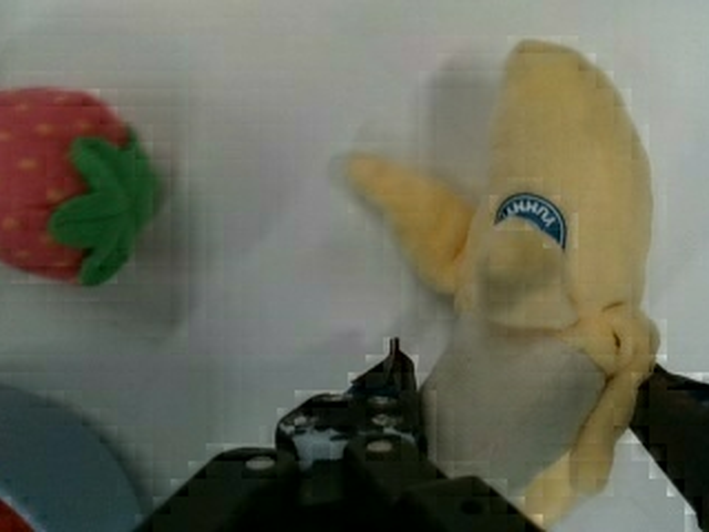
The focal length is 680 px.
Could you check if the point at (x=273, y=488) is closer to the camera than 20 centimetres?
Yes
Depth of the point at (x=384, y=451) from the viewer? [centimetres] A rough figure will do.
11 centimetres
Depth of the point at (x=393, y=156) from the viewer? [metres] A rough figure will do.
0.19 metres
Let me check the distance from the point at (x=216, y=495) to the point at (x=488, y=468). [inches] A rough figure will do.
3 inches
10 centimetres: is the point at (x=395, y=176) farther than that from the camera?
Yes
